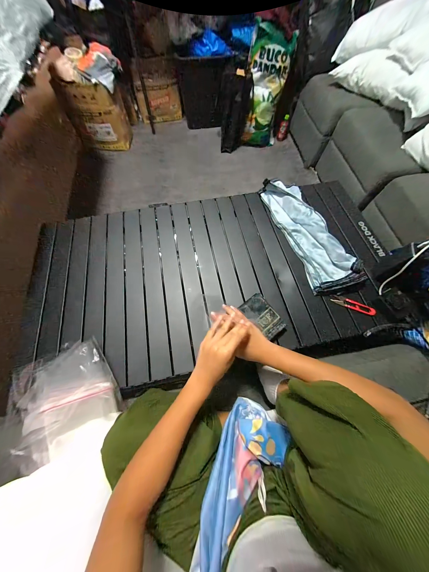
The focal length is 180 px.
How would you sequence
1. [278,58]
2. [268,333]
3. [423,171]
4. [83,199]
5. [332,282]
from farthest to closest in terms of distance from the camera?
[83,199], [278,58], [423,171], [332,282], [268,333]

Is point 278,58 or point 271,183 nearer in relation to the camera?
point 271,183

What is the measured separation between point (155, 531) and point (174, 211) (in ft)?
2.64

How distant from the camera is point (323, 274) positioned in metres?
0.57

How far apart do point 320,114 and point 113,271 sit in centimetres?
163.0

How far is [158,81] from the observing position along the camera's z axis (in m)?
1.45

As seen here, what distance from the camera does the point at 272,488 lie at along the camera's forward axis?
0.34 metres

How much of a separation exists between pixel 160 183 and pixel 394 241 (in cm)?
146.5

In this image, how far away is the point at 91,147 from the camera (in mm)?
1465

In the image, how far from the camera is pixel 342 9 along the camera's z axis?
1057mm

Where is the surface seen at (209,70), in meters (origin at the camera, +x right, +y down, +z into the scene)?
(-0.033, -1.575, 1.343)

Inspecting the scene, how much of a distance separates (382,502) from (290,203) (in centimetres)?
71.8

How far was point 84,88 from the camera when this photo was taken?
1.21 meters

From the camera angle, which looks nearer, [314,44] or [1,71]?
[1,71]

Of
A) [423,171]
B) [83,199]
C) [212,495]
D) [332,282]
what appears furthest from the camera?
[83,199]

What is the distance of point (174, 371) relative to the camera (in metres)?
0.48

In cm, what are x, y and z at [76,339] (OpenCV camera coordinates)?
(-37.9, 14.6, 50.5)

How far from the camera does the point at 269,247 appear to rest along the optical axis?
25.54 inches

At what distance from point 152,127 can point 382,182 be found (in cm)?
180.0

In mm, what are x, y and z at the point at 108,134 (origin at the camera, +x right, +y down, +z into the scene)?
(-817, -1159, 1410)

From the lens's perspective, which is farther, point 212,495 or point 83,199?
point 83,199

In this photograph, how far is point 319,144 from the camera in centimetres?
128.6

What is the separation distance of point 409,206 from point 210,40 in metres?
1.62
